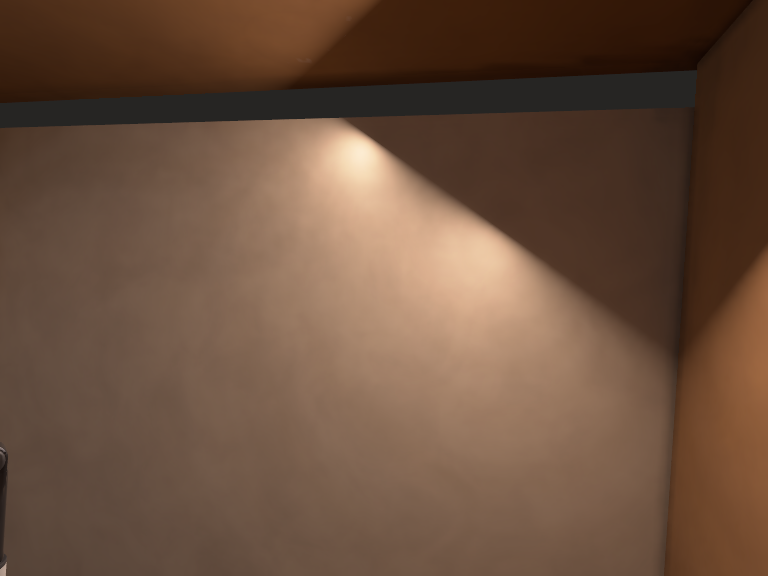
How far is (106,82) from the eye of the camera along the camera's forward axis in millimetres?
2020

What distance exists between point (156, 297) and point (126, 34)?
1.06 meters

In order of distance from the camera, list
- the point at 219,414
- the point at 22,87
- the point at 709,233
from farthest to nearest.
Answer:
the point at 22,87, the point at 219,414, the point at 709,233

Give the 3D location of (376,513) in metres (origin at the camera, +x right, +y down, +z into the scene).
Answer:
(-0.030, 0.900, 1.802)

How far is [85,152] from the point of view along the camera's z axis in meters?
2.17

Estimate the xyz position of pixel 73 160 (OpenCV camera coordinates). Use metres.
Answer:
(-1.503, -0.617, 2.186)

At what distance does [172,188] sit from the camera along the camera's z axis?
2.05 metres

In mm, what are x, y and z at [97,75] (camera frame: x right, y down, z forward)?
(-1239, -919, 1953)

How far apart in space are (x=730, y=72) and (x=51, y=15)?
2.14m

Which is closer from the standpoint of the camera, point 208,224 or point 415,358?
point 415,358

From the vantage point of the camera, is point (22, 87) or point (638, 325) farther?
point (22, 87)

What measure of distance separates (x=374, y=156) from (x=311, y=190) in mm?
299

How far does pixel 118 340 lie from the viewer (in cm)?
211.0

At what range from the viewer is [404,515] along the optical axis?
5.823ft

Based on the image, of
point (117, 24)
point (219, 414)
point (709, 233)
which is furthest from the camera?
point (219, 414)

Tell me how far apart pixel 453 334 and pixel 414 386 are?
25.7cm

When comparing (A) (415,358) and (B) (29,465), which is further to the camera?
(B) (29,465)

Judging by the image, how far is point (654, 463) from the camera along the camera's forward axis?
5.138 feet

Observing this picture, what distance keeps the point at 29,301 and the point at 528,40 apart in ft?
8.25

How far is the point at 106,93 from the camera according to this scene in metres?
2.15

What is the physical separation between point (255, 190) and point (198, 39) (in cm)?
58.6

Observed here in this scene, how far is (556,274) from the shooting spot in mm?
1651

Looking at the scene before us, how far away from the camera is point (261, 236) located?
1.94 metres
